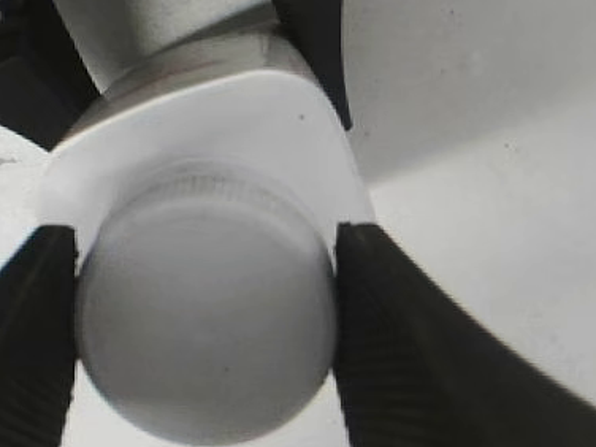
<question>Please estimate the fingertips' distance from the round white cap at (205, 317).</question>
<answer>0.017 metres</answer>
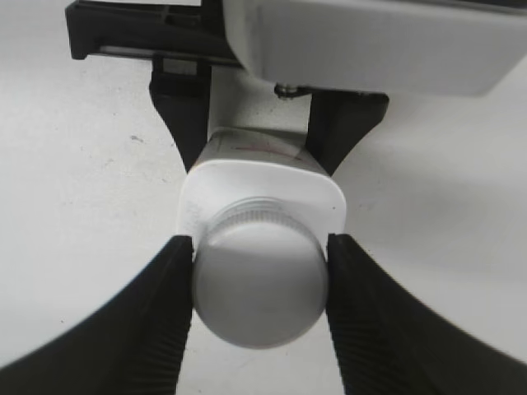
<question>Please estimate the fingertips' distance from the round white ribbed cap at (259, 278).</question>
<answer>0.011 metres</answer>
